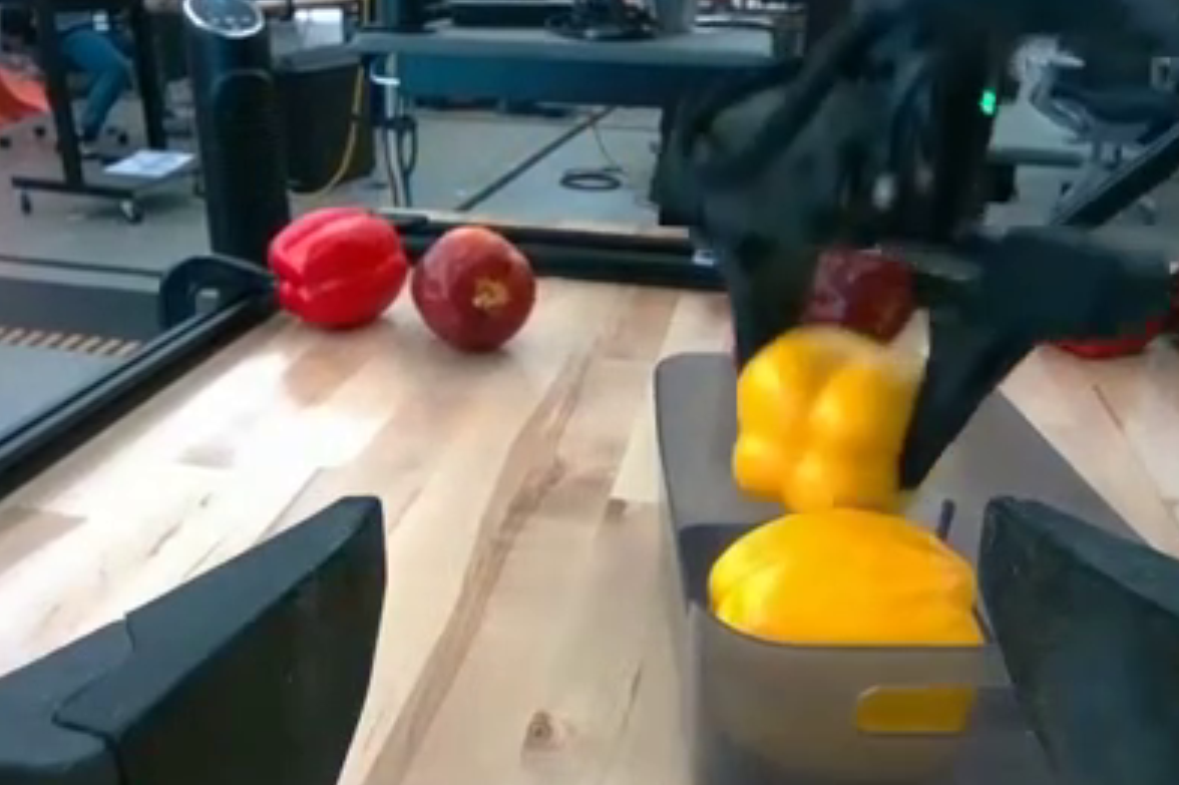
Taking the yellow pepper near (x=828, y=386) as reference, does the red bell pepper near (x=341, y=269) lie to the right or left of it in the picture? left
In image coordinates, is the yellow pepper near (x=828, y=386) located right or left of the apple near (x=476, y=287)? right
Given a maximum jaw aperture of 1.3 in, is the apple near (x=476, y=287) too wide to be grasped between the jaws? (yes/no) yes
Is the apple near (x=476, y=287) closer to the camera or farther from it than the yellow pepper near (x=828, y=386)? farther
